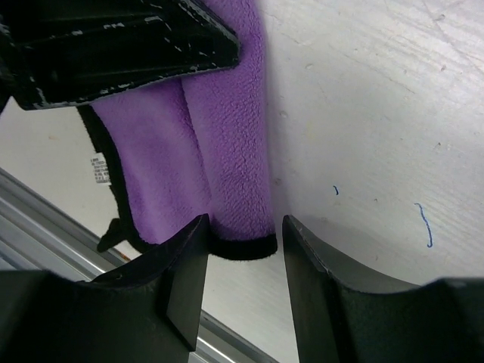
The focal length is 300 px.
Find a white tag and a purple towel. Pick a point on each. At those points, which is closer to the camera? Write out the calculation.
White tag: pixel (98, 162), depth ≈ 20.5 cm
Purple towel: pixel (187, 135), depth ≈ 16.1 cm
Compare the depths: 16.1 < 20.5
Closer to the camera: purple towel
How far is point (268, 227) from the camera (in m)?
0.155
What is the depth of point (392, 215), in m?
0.147
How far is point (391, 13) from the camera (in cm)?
12.1
